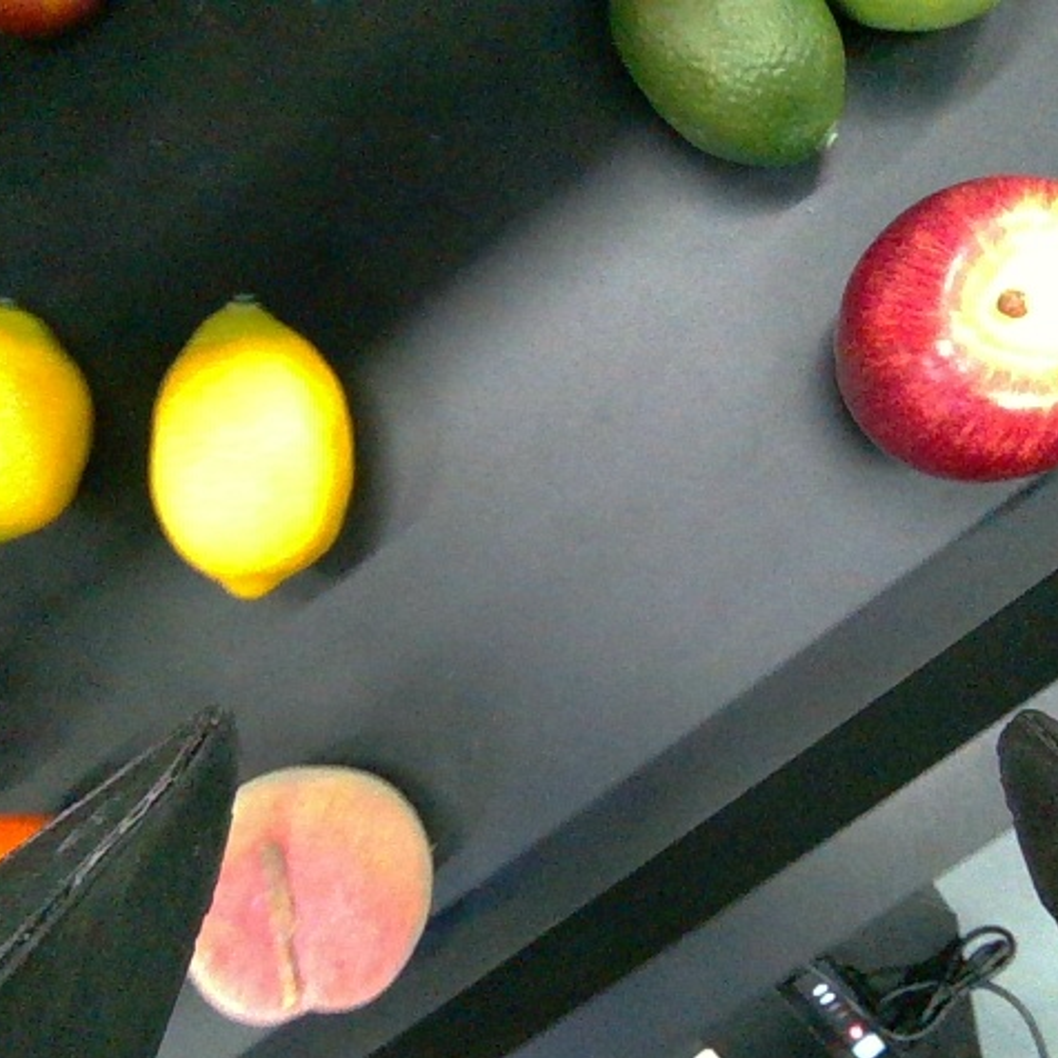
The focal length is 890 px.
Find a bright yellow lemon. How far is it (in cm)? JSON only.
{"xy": [254, 445], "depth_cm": 27.6}
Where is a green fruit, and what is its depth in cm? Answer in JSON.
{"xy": [730, 74], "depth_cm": 26.6}
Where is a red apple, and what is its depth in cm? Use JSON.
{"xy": [1001, 327], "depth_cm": 21.8}
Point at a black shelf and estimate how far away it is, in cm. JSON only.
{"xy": [674, 512], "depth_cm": 31.0}
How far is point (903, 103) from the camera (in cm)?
29.5
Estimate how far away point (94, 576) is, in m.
0.340
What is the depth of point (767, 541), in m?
0.306
